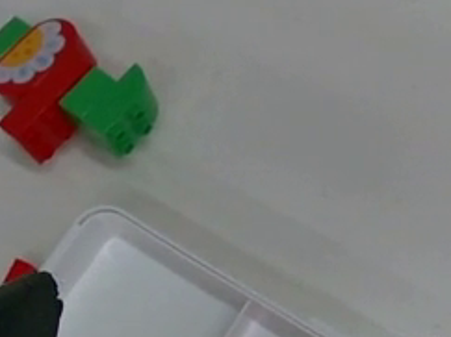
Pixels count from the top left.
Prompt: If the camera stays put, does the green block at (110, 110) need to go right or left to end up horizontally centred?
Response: Right.

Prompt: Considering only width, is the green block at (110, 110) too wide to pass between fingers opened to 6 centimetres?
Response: No.

